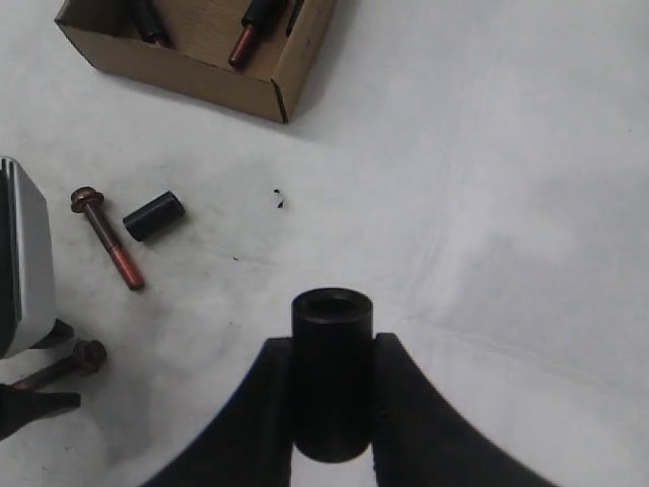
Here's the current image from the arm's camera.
Please tell me how long the loose sleeve at pixel (155, 215) is. Measure in inches. Answer: 1.4
What is the depth value of the loose bolt? Measure in inches. Answer: 12.2
the loose sleeve at pixel (155, 215), width
Measure in inches. Answer: 0.8
What is the true 3D distance from the loose bolt at pixel (105, 237) to the black sleeve at pixel (333, 405)? Measure in inches. Answer: 9.9
